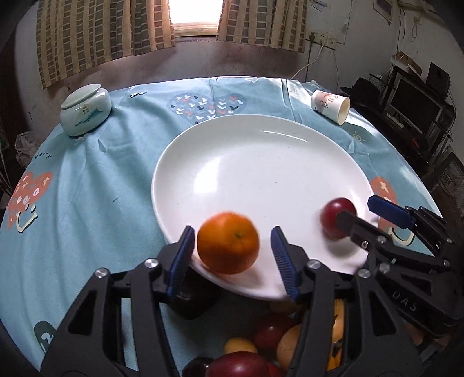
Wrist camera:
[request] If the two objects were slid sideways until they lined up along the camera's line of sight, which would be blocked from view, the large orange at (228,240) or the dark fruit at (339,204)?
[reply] the dark fruit
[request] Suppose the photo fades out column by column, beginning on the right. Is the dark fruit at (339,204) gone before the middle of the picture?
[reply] yes
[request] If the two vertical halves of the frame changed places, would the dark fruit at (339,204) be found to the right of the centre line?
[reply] no
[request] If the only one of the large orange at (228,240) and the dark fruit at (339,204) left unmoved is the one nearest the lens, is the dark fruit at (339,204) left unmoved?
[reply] no
